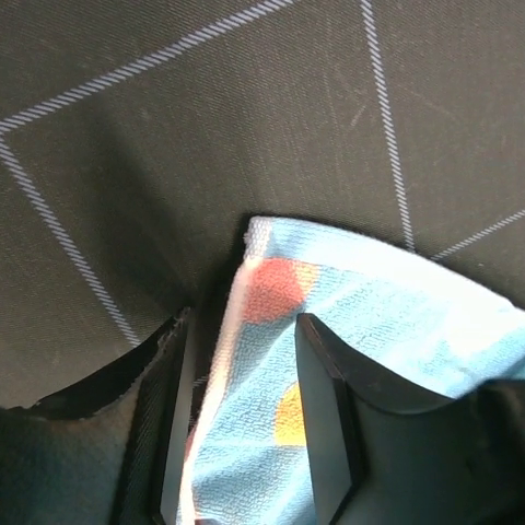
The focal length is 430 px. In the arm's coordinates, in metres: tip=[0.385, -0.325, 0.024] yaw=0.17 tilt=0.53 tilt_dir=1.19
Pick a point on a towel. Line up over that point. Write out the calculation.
Towel: at (415, 316)
Spot straight below the gripper: (245, 317)
Error right in the image ≈ 0.074 m
Error up in the image ≈ -0.014 m
Image right, in the arm's axes = (cos(yaw), sin(yaw)) = (cos(0.17), sin(0.17)) = (0.986, 0.169)
Image up, in the arm's axes = (-sin(yaw), cos(yaw)) = (-0.169, 0.986)
Move = error right · image right + error up · image up = 0.074 · (0.986, 0.169) + (-0.014) · (-0.169, 0.986) = (0.075, -0.001) m
New position = tip + move = (0.385, -0.325) + (0.075, -0.001) = (0.460, -0.326) m
Distance to move = √(0.075² + (-0.001)²) = 0.075 m
Already lined up (within 0.02 m)? 0.075 ≥ 0.02, so no
